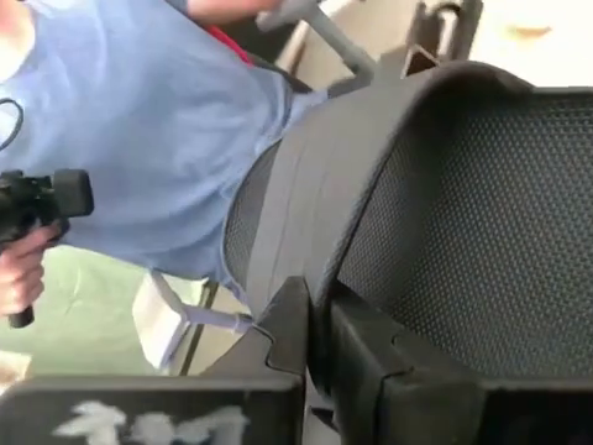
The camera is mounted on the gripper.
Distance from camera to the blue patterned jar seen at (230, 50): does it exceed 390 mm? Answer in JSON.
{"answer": null}

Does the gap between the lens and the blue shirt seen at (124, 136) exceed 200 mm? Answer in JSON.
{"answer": true}

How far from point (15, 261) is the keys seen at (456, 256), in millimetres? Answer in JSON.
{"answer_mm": null}

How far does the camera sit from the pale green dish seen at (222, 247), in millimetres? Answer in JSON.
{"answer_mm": null}

